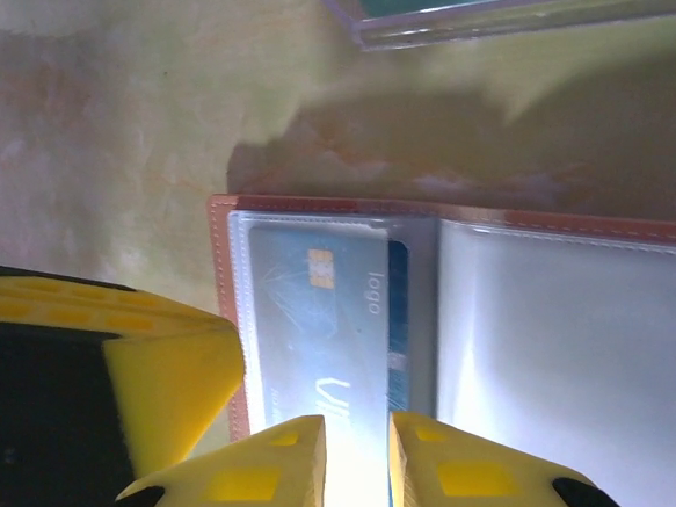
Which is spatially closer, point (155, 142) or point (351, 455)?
point (351, 455)

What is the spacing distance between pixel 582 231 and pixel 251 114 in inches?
4.05

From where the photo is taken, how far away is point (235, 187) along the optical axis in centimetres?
15.7

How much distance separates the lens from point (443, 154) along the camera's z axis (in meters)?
0.114

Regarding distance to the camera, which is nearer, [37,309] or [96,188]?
[37,309]

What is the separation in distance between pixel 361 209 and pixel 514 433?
0.070 metres

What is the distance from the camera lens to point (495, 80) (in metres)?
0.104

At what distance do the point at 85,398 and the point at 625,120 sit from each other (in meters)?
0.122

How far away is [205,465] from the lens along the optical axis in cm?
7.0

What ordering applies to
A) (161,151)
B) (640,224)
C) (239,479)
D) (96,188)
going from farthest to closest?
(96,188) > (161,151) > (640,224) > (239,479)

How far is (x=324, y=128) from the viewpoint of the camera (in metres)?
0.132

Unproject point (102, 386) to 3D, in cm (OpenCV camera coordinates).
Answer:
(-4.6, 2.6, 8.8)

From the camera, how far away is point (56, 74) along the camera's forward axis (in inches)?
7.91

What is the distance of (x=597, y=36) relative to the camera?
0.299ft

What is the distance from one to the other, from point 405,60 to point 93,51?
0.138 m

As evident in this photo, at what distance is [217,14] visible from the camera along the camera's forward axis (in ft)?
0.473

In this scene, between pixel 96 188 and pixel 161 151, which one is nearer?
pixel 161 151

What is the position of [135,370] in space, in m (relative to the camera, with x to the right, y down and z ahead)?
(-0.041, 0.024, 0.091)

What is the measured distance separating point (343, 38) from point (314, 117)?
0.023 meters

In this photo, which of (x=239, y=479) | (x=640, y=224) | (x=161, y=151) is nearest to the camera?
(x=239, y=479)

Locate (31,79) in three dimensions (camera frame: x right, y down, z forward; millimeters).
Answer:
(-143, -81, 213)

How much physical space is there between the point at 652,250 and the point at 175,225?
0.157 metres

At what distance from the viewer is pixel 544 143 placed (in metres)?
0.101
